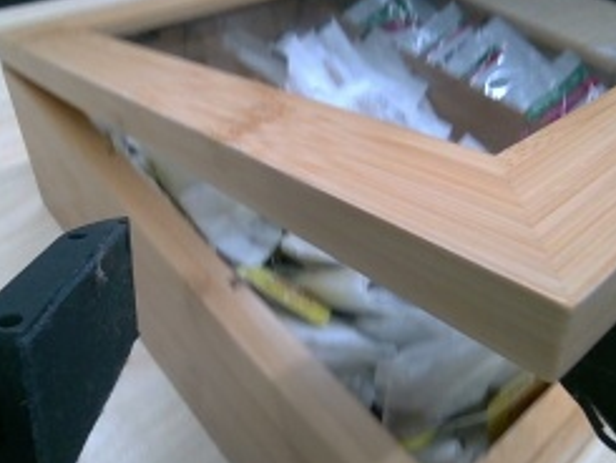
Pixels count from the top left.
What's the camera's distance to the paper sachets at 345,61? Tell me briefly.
Somewhere near 26.4cm.
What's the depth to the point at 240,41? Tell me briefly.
I'd say 25.9cm.
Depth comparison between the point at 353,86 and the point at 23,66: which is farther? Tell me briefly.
The point at 353,86 lies farther out.
